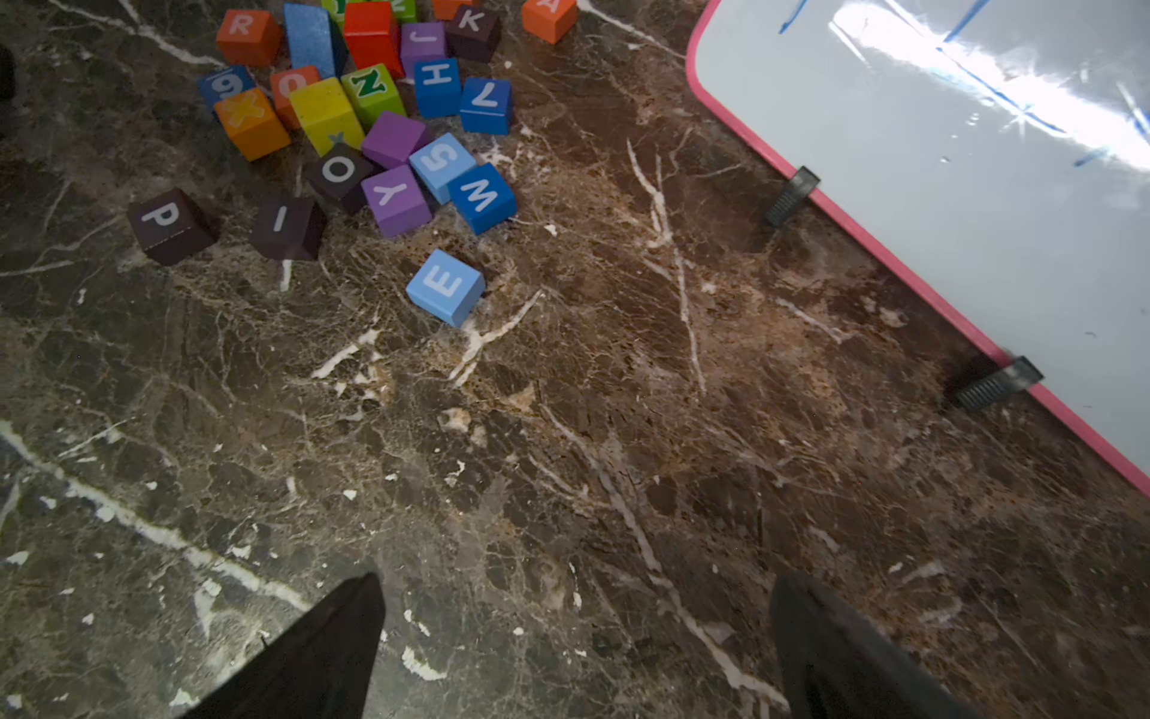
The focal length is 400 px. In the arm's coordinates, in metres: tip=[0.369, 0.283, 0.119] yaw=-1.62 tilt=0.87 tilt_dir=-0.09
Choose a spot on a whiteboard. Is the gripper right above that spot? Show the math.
Whiteboard: pixel (964, 118)
Going straight down, the gripper lands at: (558, 578)
Error right in the image ≈ 0.187 m
Error up in the image ≈ 0.190 m
Image right, in the arm's axes = (cos(yaw), sin(yaw)) = (cos(-1.62), sin(-1.62)) = (-0.049, -0.999)
Image up, in the arm's axes = (-sin(yaw), cos(yaw)) = (0.999, -0.049)
Move = error right × image right + error up × image up = 0.187 × (-0.049, -0.999) + 0.190 × (0.999, -0.049) = (0.181, -0.196) m
Goal = tip + move = (0.369, 0.283) + (0.181, -0.196) = (0.550, 0.087) m
Length of the move = √(0.181² + (-0.196)²) = 0.267 m
Lined up (within 0.02 m)? 0.267 ≥ 0.02, so no
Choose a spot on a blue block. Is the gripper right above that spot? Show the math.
Blue block: pixel (445, 288)
Going straight down, the gripper lands at: (558, 578)
Error right in the image ≈ -0.065 m
Error up in the image ≈ 0.132 m
Image right, in the arm's axes = (cos(yaw), sin(yaw)) = (cos(-1.62), sin(-1.62)) = (-0.049, -0.999)
Image up, in the arm's axes = (-sin(yaw), cos(yaw)) = (0.999, -0.049)
Move = error right × image right + error up × image up = -0.065 × (-0.049, -0.999) + 0.132 × (0.999, -0.049) = (0.135, 0.058) m
Goal = tip + move = (0.369, 0.283) + (0.135, 0.058) = (0.504, 0.341) m
Length of the move = √(0.135² + 0.058²) = 0.147 m
Lined up (within 0.02 m)? 0.147 ≥ 0.02, so no
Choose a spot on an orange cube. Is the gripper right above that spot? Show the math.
Orange cube: pixel (245, 113)
Going straight down, the gripper lands at: (558, 578)
Error right in the image ≈ -0.196 m
Error up in the image ≈ 0.237 m
Image right, in the arm's axes = (cos(yaw), sin(yaw)) = (cos(-1.62), sin(-1.62)) = (-0.049, -0.999)
Image up, in the arm's axes = (-sin(yaw), cos(yaw)) = (0.999, -0.049)
Move = error right × image right + error up × image up = -0.196 × (-0.049, -0.999) + 0.237 × (0.999, -0.049) = (0.246, 0.184) m
Goal = tip + move = (0.369, 0.283) + (0.246, 0.184) = (0.615, 0.467) m
Length of the move = √(0.246² + 0.184²) = 0.307 m
Lined up (within 0.02 m)? 0.307 ≥ 0.02, so no
